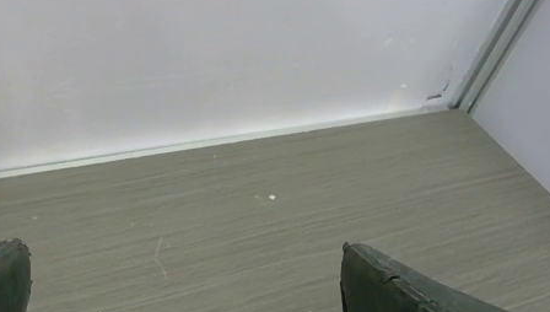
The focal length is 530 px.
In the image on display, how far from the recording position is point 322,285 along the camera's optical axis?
0.585 meters

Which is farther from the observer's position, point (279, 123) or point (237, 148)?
point (279, 123)

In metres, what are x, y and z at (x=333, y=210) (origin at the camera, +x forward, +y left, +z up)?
(0.674, -0.070, -0.069)

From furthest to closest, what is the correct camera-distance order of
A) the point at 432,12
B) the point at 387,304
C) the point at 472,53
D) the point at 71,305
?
the point at 472,53
the point at 432,12
the point at 71,305
the point at 387,304

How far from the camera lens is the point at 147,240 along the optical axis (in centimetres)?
57.5

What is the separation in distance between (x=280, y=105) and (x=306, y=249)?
0.760 feet

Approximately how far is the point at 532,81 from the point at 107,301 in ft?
2.222

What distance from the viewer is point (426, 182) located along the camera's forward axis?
0.754 meters

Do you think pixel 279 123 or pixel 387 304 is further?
pixel 279 123

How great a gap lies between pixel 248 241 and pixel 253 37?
0.813 ft

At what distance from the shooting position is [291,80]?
73.7 centimetres

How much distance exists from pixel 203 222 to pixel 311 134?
24.0 cm

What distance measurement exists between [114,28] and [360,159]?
0.377 meters

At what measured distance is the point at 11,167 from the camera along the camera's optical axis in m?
0.615

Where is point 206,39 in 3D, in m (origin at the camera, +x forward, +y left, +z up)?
(0.632, 0.082, 0.136)

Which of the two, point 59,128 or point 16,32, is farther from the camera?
point 59,128

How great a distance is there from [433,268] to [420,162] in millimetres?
189

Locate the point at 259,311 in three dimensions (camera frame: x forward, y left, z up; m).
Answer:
(0.543, 0.016, -0.161)

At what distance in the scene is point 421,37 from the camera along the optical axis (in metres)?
0.797

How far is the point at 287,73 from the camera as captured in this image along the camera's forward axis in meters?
0.727

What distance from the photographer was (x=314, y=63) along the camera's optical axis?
0.735 m

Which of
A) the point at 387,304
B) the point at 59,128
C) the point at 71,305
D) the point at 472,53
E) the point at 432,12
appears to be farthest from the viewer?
the point at 472,53

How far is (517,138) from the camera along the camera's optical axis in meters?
0.863
